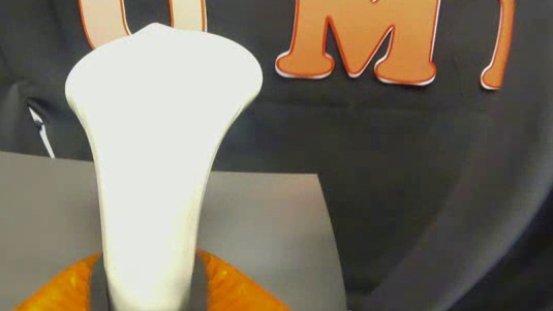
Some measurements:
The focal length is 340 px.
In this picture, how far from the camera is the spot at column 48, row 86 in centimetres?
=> 71.2
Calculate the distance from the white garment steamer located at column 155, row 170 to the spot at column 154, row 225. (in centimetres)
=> 2.3
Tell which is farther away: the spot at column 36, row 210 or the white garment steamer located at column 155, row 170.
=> spot at column 36, row 210
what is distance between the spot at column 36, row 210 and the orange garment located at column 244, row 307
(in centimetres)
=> 29.4
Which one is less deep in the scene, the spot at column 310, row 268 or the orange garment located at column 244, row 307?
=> orange garment located at column 244, row 307
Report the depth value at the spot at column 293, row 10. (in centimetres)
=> 60.4
